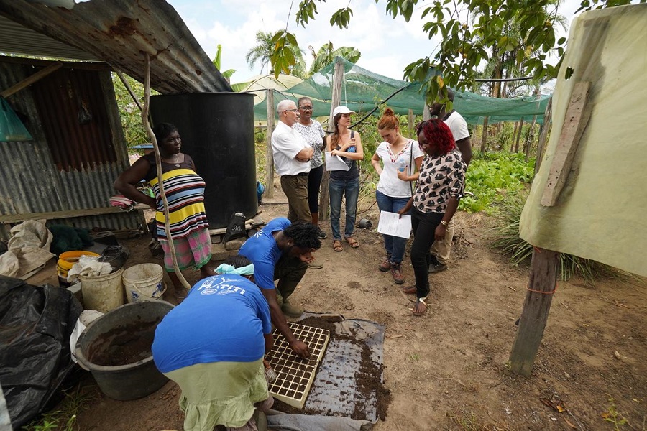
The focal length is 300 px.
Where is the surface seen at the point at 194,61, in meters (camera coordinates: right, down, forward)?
(-1.20, -1.44, 2.84)

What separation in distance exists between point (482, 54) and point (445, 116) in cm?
186

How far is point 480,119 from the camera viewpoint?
10.6 m

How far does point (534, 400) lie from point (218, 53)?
8.36 m

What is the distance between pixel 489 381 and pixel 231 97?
390 centimetres

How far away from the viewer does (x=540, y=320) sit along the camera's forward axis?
2.23 metres

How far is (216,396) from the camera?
58.9 inches

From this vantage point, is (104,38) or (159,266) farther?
(159,266)

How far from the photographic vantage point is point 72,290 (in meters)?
2.76

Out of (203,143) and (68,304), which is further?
(203,143)

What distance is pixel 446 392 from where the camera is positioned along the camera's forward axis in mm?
2273

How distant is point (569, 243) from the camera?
1732mm

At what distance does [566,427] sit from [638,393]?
0.76 m

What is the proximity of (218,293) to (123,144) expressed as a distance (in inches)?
151

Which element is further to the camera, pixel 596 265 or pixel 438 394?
pixel 596 265

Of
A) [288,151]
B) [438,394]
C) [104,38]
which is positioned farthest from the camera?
[288,151]

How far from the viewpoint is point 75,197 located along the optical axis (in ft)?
13.9

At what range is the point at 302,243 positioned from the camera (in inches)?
84.1

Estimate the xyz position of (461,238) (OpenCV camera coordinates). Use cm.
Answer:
(216, 37, 477)

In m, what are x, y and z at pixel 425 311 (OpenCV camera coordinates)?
(1.07, 1.01, 3.21)

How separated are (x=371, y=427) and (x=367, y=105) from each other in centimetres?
499

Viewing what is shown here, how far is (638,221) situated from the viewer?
4.67 ft

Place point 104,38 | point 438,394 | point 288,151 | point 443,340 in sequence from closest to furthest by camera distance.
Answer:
point 104,38 < point 438,394 < point 443,340 < point 288,151
